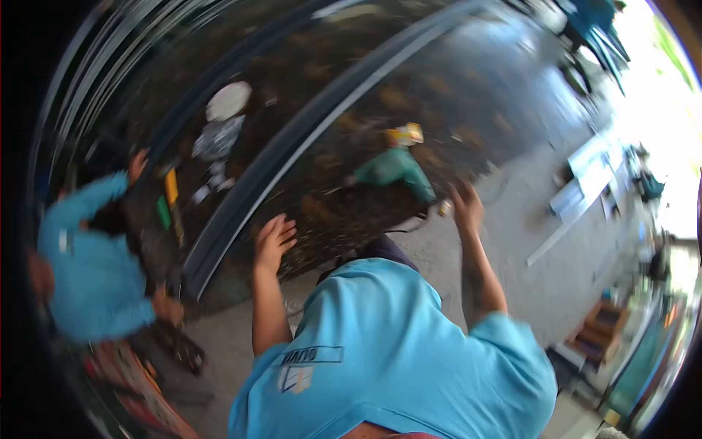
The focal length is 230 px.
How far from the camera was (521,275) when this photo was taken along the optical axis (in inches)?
55.51

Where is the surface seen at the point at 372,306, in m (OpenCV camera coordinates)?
(0.002, 0.133, 0.311)

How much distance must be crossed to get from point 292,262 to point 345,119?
0.414m

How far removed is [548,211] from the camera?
1299 millimetres

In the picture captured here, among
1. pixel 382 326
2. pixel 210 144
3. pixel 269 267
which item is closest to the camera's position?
pixel 382 326

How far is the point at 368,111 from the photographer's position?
0.600 meters

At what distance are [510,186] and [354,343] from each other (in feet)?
4.821

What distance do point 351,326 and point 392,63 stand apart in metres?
0.676

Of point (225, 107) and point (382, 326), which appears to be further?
point (225, 107)

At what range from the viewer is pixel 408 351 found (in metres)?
0.214

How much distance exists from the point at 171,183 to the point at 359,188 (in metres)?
0.602

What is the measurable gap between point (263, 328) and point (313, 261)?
0.245m

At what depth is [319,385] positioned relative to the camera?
0.178 m

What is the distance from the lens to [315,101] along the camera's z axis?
527 millimetres

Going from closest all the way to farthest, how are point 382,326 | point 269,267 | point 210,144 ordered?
point 382,326
point 269,267
point 210,144

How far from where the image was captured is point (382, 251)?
63.8 cm

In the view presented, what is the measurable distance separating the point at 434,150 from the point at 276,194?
0.445 metres

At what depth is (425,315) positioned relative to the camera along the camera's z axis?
0.279 m

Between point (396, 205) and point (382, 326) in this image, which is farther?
point (396, 205)

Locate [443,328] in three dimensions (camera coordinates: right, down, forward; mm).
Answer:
(91, 144, 252)

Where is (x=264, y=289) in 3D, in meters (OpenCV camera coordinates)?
(-0.212, 0.146, 0.394)

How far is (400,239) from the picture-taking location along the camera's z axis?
1.359 meters
